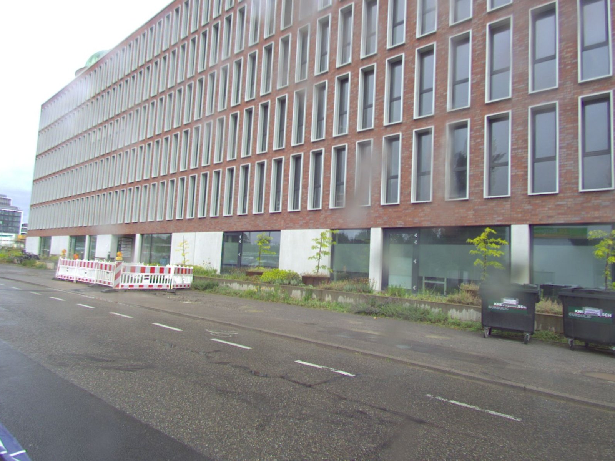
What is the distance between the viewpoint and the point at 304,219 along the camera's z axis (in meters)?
19.1

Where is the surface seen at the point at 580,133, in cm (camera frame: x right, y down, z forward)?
(834, -288, 1213)

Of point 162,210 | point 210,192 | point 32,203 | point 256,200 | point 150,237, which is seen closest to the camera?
point 256,200

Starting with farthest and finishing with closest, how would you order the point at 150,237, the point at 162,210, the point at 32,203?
the point at 32,203
the point at 150,237
the point at 162,210

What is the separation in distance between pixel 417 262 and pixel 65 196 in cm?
4188

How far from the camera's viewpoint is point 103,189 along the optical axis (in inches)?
1400

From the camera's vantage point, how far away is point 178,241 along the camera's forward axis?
2627 cm

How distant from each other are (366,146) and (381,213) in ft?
12.2

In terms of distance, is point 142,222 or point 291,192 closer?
point 291,192

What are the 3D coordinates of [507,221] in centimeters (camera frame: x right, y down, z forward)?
(676, -31, 1328)

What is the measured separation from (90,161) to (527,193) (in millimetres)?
39087

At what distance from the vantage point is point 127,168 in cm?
3263

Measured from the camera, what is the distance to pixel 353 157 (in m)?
17.5

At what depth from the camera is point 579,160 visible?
12117mm

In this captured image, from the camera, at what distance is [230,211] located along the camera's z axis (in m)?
23.0

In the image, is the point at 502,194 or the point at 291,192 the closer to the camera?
the point at 502,194

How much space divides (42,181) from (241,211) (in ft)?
134

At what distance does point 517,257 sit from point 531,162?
3.09 meters

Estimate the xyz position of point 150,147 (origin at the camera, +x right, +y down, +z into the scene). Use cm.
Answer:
(-1290, -661, 3081)

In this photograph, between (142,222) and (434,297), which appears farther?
(142,222)

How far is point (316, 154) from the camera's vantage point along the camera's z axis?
1943 centimetres

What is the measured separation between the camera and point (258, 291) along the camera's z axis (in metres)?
15.4

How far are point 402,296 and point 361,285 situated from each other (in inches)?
70.7
